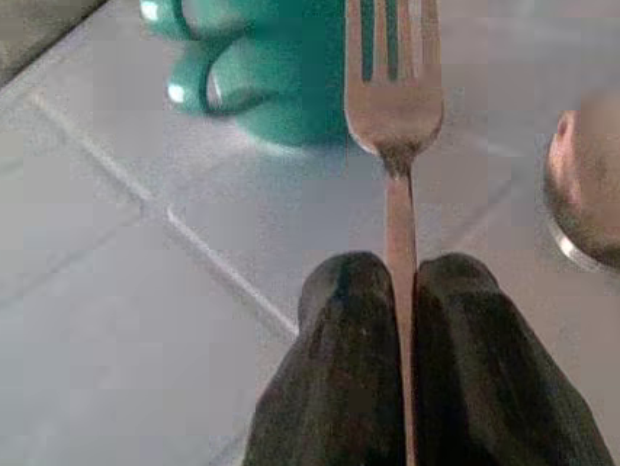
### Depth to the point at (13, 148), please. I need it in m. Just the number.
0.294

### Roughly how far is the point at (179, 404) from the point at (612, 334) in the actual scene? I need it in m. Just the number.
0.102

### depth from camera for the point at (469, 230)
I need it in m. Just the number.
0.171

